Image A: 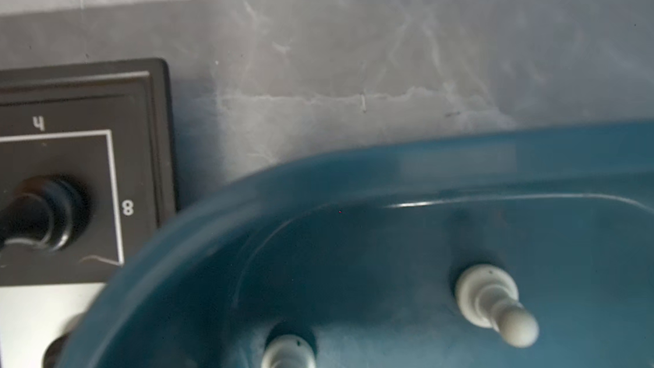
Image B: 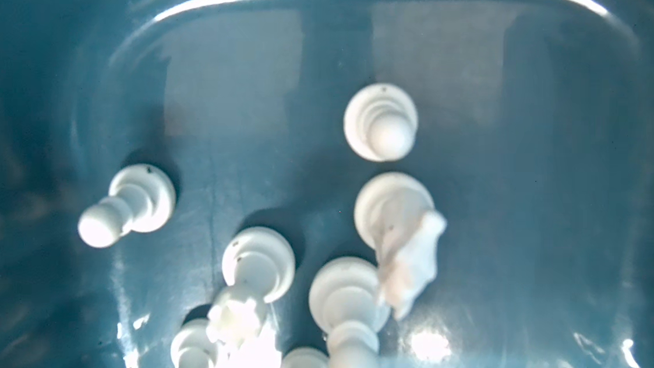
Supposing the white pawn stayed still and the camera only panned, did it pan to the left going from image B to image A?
yes
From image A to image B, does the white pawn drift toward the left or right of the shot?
left
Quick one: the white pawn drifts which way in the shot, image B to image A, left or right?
right
